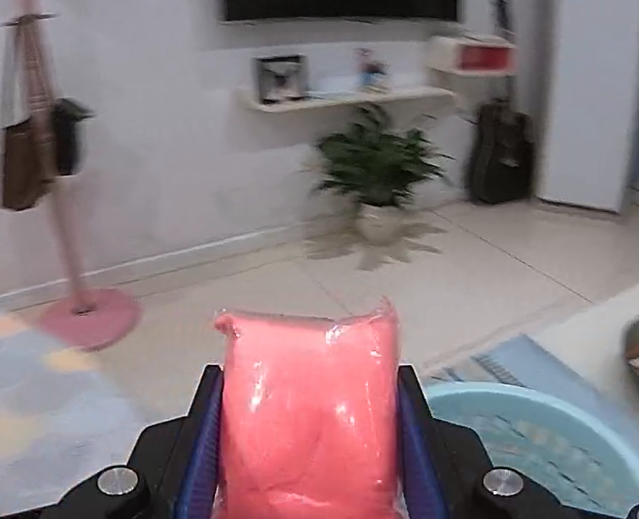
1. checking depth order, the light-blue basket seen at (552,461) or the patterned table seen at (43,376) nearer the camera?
The patterned table.
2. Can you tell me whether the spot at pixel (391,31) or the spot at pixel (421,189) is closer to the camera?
The spot at pixel (391,31).
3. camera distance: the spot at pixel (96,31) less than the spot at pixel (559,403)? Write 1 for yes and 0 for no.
0
